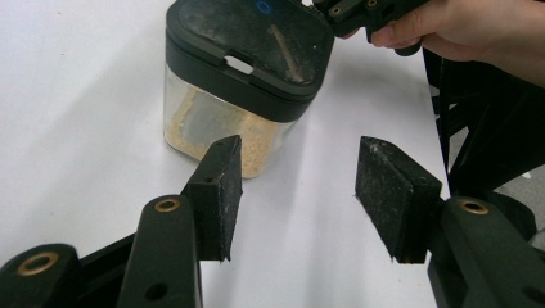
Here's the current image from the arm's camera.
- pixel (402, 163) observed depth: 8.1 cm
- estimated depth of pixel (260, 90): 12.3 cm
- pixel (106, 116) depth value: 17.8 cm
